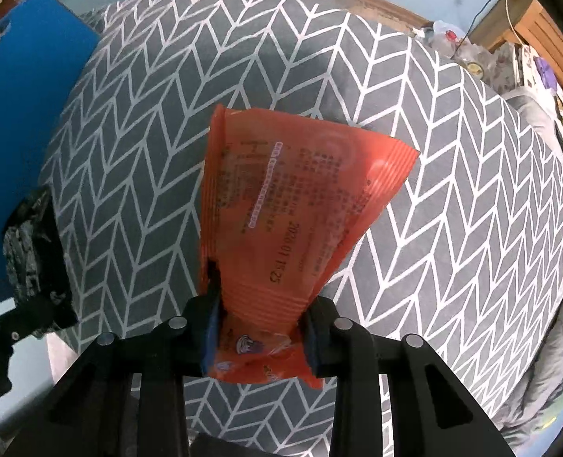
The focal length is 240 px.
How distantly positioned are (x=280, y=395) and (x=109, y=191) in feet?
0.644

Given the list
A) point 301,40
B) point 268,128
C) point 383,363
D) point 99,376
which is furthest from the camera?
point 301,40

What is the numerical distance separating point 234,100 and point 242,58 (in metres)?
0.036

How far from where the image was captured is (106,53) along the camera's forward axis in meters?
0.141

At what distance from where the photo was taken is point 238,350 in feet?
0.305

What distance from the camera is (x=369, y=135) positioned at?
0.085 metres

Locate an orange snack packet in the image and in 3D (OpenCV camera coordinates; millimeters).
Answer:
(287, 215), at (2, -5, 87)

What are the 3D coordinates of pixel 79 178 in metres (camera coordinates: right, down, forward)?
(-0.165, -0.040, 0.147)

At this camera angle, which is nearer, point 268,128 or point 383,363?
point 383,363

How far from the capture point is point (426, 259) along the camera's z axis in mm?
140

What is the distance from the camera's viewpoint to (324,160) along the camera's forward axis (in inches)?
3.32

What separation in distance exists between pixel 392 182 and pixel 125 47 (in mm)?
240

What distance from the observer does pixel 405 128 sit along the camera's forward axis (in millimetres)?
136

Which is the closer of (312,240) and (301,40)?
(312,240)

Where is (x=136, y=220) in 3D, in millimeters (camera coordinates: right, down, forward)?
(-99, -5, 146)

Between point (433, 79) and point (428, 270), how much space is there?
0.140 metres

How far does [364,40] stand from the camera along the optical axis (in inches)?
5.21

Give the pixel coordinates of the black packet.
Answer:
(30, 247)

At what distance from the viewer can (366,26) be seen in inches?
5.17
